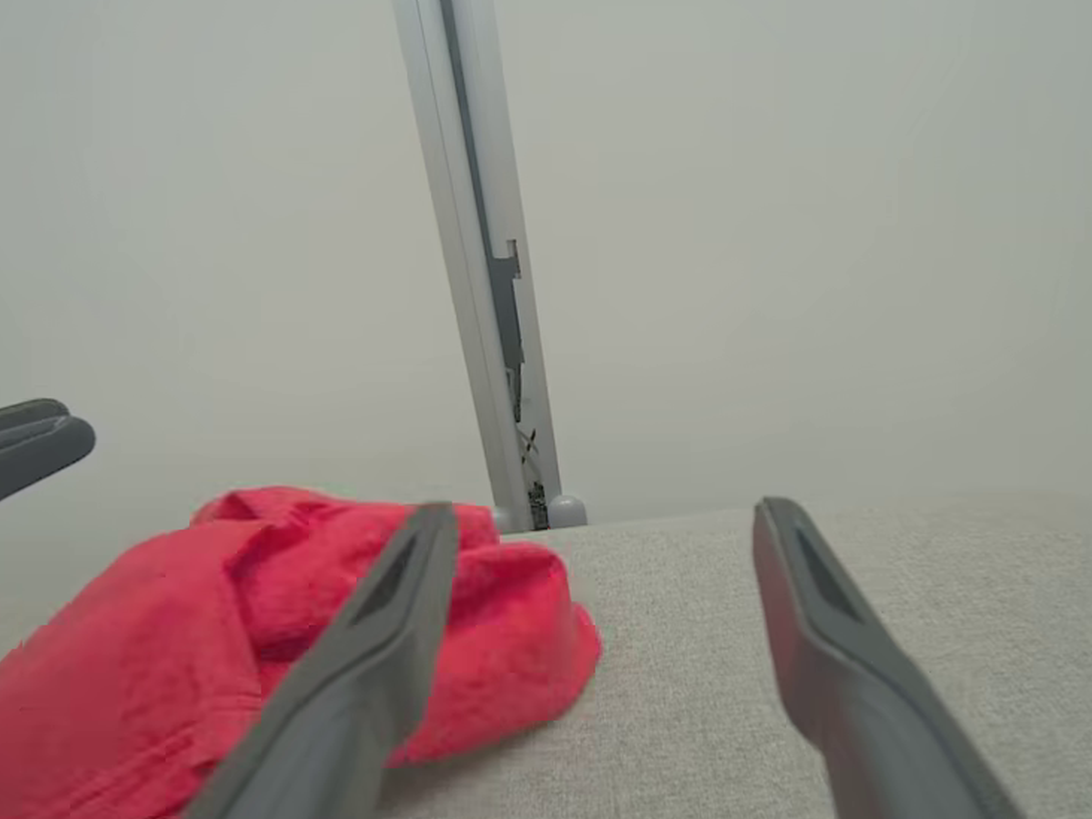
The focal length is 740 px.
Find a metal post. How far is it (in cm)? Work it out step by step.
Pixel: (458, 190)
Endpoints: (431, 200), (520, 185)
Size in pixels = √((520 - 431)² + (200 - 185)²) = 90 px
Actual size ≈ 7.8 cm
Distance from the camera = focal length · actual size / size in pixels = 740 · 7.8 / 90 = 64.1 cm
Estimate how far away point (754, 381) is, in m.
0.723
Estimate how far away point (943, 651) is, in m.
0.308
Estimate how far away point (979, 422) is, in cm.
74.4
